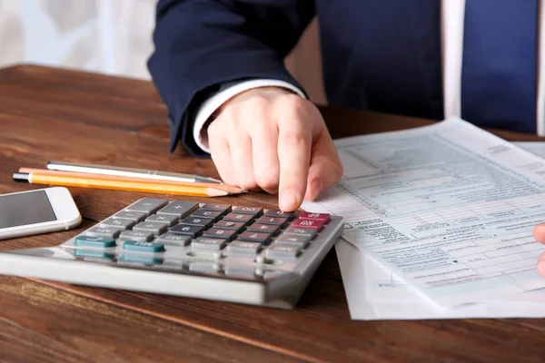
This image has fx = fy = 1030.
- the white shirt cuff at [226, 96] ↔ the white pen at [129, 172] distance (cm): 11
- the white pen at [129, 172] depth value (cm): 70
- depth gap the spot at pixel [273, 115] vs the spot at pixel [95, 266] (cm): 16
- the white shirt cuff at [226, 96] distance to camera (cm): 78
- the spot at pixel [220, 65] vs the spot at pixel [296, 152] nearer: spot at pixel [296, 152]
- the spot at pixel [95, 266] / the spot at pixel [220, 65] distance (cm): 31
